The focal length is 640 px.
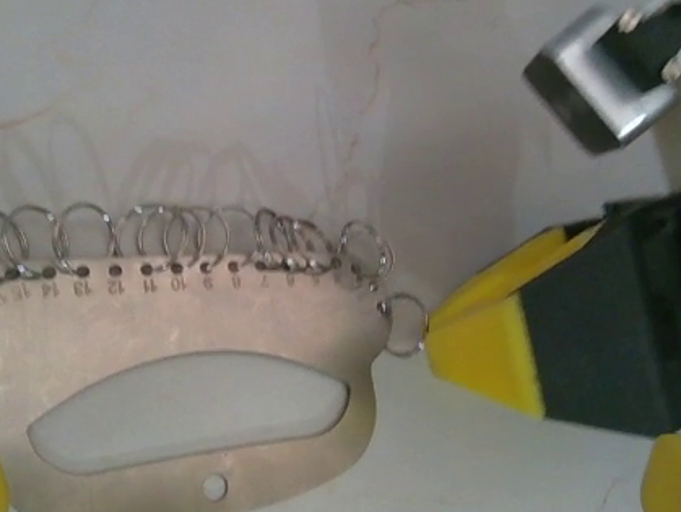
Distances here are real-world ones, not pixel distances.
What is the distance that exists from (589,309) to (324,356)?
3.56 inches

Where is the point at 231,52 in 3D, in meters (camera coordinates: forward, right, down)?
(0.257, -0.045, -0.083)

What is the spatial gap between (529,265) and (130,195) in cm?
13.6

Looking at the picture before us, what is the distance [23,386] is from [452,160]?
20.0cm

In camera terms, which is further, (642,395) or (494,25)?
(494,25)

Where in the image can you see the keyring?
[184, 321]

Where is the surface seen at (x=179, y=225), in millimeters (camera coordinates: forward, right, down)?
(219, -56, -11)

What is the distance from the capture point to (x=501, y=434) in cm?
25.2

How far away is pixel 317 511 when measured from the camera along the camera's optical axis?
0.208 meters

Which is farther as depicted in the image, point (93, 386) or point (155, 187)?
point (155, 187)

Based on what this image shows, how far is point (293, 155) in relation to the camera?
9.99 inches

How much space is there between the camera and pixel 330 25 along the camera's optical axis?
29.0 cm

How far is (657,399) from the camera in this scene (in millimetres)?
174

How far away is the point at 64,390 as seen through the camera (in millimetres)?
184

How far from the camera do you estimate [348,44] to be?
0.290 m

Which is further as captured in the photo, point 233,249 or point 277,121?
point 277,121

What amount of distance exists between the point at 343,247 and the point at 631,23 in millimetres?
122

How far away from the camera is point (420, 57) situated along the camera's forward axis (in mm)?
311
